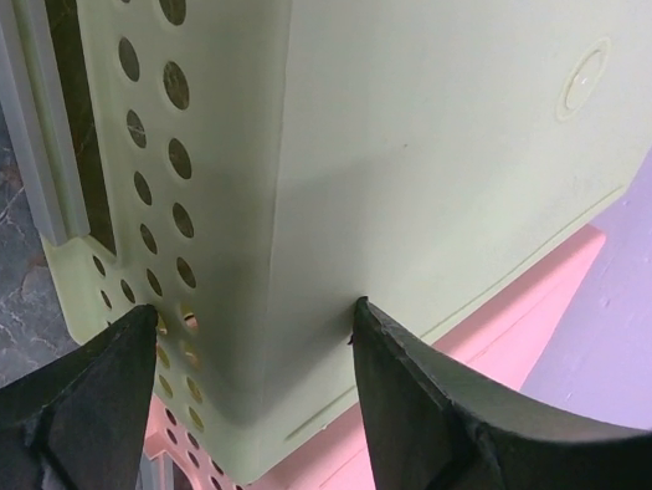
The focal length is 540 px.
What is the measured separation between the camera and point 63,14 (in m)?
0.12

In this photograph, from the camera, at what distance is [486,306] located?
0.27 m

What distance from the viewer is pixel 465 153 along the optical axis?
0.487 feet

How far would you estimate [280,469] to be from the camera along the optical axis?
18.6 cm

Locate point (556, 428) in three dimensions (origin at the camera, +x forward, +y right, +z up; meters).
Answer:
(0.068, 0.028, -0.022)

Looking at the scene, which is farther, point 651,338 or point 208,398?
point 651,338

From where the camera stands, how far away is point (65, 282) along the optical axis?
0.538ft

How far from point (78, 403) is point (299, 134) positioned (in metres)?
0.06

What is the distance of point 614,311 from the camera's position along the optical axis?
0.40 meters

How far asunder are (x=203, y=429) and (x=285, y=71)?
0.11 metres

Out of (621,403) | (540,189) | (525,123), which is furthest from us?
(621,403)

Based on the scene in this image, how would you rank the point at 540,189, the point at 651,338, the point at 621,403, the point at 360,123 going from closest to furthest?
the point at 360,123 → the point at 540,189 → the point at 651,338 → the point at 621,403

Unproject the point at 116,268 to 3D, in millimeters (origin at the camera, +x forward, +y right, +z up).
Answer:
(147, -60, -7)

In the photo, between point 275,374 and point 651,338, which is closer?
point 275,374

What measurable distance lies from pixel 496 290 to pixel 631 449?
198 millimetres

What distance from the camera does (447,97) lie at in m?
0.13

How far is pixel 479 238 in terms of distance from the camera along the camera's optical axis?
191 millimetres

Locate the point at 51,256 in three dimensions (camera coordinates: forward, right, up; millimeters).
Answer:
(157, -85, -4)

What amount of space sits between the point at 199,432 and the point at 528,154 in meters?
0.14

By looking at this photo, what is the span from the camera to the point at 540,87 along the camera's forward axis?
0.533 feet

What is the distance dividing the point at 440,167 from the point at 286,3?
7.2 centimetres

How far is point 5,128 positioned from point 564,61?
0.514 ft

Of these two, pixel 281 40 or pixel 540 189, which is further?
pixel 540 189
